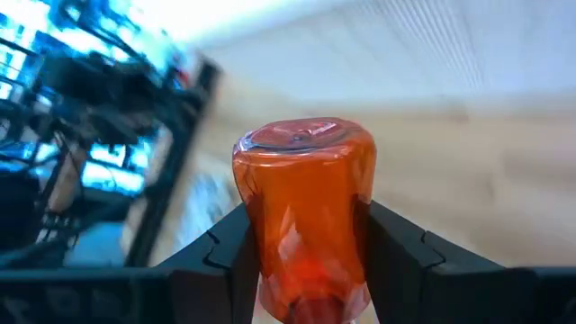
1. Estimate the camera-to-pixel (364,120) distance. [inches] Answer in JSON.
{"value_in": 15.3}
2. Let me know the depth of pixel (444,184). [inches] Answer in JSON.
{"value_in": 12.1}
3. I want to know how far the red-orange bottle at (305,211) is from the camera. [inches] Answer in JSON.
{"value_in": 3.2}
